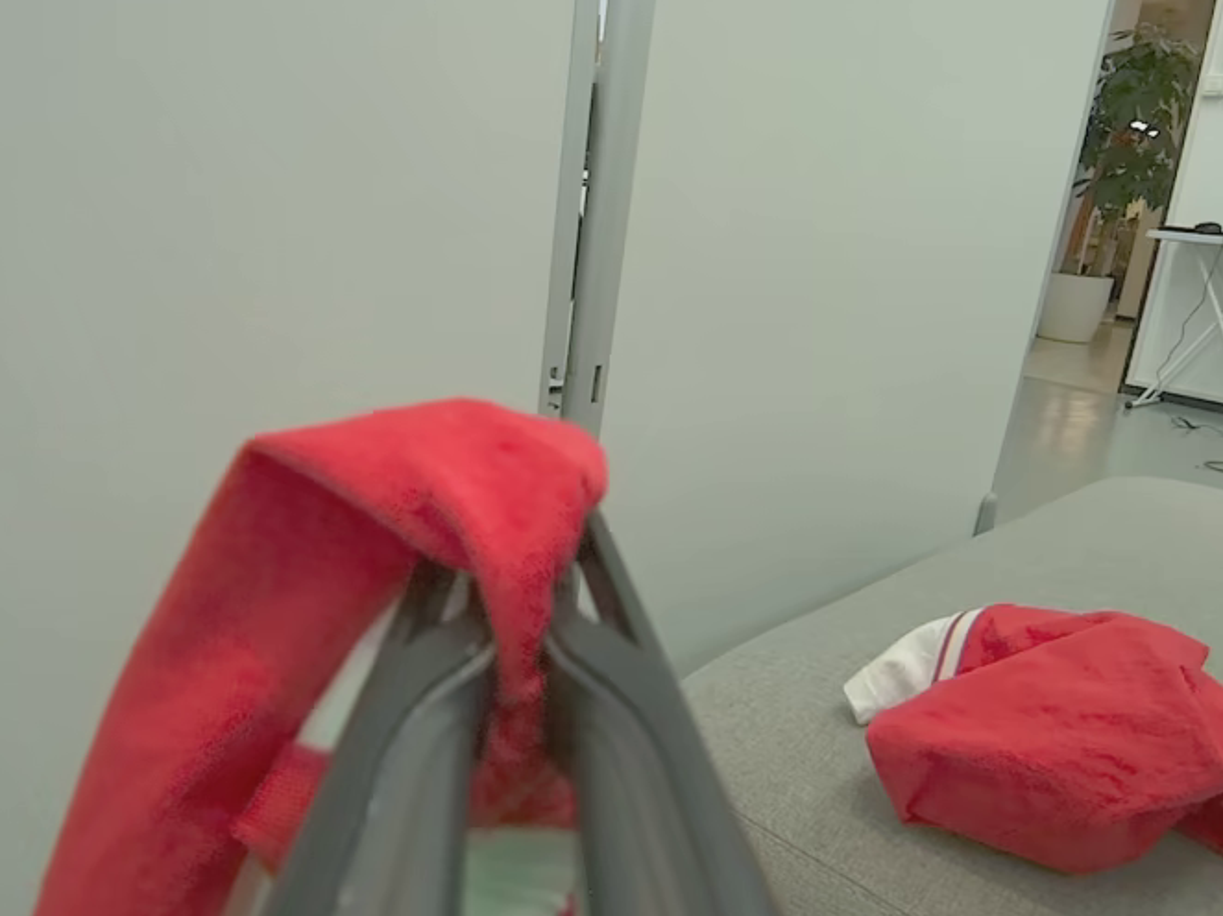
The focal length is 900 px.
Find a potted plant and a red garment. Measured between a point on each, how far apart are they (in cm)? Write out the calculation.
Potted plant: at (1127, 167), depth ~ 386.1 cm
Red garment: at (1077, 748), depth ~ 39.8 cm
Gap across the image ~ 287.5 cm
Depth gap = 386.1 - 39.8 = 346.3 cm
Straight-line distance = sqrt(gap across the image**2 + depth gap**2) = sqrt(287.5**2 + 346.3**2) = 450.1 cm
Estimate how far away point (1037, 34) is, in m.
1.132
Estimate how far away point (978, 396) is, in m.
1.325
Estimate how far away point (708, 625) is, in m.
1.042
